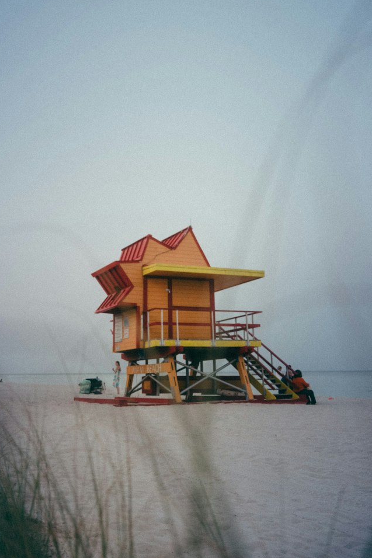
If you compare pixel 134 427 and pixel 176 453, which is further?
pixel 134 427

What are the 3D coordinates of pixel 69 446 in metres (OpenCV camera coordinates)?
(-2.13, 3.09, 8.85)

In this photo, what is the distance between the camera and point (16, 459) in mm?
6138

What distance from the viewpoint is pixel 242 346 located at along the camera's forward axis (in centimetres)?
1849

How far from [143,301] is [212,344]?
2.98 meters

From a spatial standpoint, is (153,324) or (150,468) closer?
(150,468)

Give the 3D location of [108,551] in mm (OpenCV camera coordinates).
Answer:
(-625, 2202, 3936)

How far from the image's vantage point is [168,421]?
40.4ft

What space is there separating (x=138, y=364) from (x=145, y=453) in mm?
16757

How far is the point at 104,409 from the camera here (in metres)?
15.6

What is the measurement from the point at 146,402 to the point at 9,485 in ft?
51.6

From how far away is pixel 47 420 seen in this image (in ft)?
34.4

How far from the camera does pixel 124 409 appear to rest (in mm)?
14691

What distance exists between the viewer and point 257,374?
67.9 feet

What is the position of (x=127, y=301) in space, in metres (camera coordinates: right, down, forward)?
(-2.21, 0.89, 17.99)

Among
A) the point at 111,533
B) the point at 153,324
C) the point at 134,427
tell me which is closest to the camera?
the point at 111,533

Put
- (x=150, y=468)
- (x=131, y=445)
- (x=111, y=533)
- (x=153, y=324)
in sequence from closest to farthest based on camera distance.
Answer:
(x=111, y=533), (x=150, y=468), (x=131, y=445), (x=153, y=324)

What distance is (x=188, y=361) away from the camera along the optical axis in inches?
815

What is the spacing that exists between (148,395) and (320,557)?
58.6ft

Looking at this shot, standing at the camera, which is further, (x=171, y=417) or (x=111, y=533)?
(x=171, y=417)

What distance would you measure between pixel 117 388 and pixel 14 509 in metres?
21.8

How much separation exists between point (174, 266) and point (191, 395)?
5391mm

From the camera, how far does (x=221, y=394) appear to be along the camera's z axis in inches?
799
